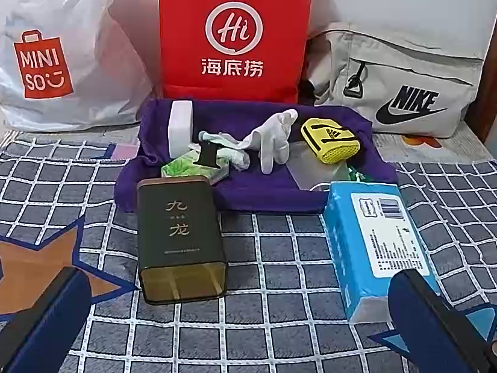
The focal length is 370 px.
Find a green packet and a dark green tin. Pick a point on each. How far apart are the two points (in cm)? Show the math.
Green packet: pixel (195, 164), depth ≈ 45.5 cm
Dark green tin: pixel (180, 237), depth ≈ 33.3 cm
Offset in the image plane ≈ 6.8 cm
Depth offset = 45.5 − 33.3 = 12.2 cm
Total distance = √(offset in the image plane² + depth offset²) = √(6.8² + 12.2²) = 14.0 cm
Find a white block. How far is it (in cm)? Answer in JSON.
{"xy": [180, 123], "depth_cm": 49.4}
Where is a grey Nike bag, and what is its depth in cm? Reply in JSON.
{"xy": [402, 85], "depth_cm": 57.9}
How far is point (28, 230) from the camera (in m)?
0.389
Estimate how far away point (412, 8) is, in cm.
64.0
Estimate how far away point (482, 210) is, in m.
0.485
